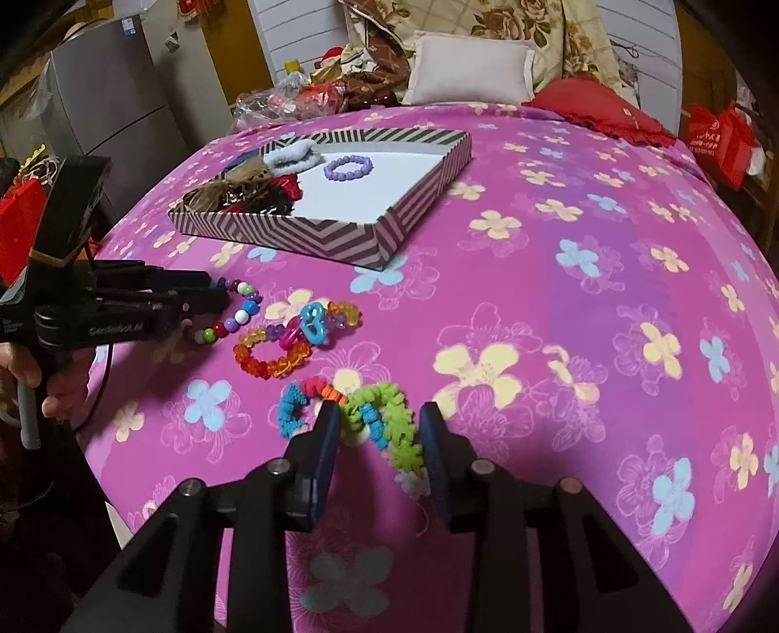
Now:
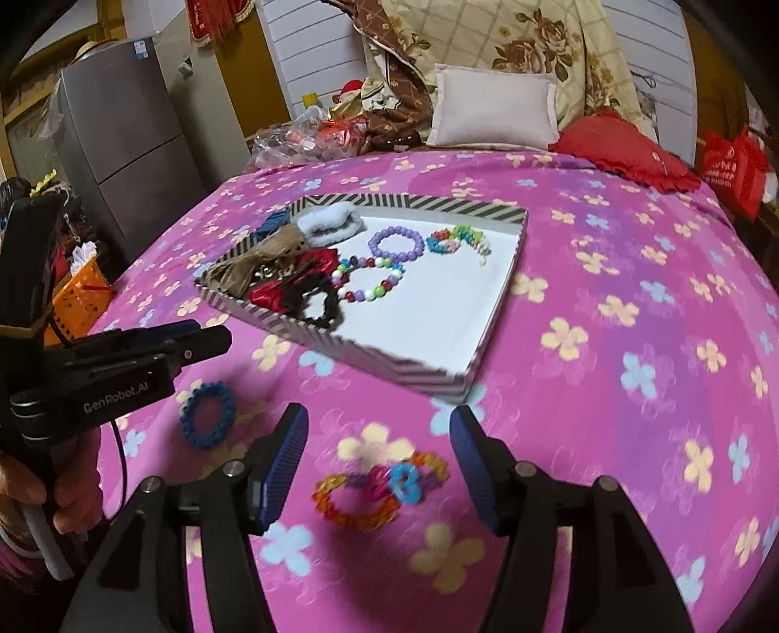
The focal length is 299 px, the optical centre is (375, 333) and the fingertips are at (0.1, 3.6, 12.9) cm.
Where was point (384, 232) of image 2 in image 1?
[339, 161]
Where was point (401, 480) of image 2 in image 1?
[309, 318]
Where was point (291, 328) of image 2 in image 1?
[241, 225]
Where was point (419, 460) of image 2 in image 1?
[332, 308]
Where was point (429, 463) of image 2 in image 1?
[340, 309]
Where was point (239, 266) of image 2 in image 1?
[207, 191]
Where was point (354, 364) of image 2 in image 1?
[292, 249]
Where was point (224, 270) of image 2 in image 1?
[193, 194]
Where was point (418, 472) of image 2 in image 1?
[327, 313]
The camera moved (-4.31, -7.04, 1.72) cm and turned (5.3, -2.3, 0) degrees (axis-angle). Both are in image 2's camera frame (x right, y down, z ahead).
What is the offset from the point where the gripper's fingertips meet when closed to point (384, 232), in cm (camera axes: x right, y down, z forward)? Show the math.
Match in image 1: (339, 161)
Lens distortion: too large to triangulate
Depth: about 34.2 cm
Right of the camera: about 1.0 cm
Down from the camera: about -12.0 cm
From the fingertips = (right, down, depth) - fingertips = (1.0, -12.0, 34.2) - (0.1, 3.6, 12.9) = (0.9, -15.6, 21.3) cm
Would the fingertips close on that exact spot? no
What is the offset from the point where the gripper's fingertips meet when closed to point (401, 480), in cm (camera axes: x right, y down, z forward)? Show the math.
Match in image 1: (309, 318)
Lens distortion: too large to triangulate
Depth: about 14.5 cm
Right of the camera: about 1.4 cm
Down from the camera: about 7.8 cm
From the fingertips = (right, down, depth) - fingertips = (1.4, 7.8, 14.5) - (0.1, 3.6, 12.9) = (1.3, 4.2, 1.6) cm
Would the fingertips close on that exact spot? no
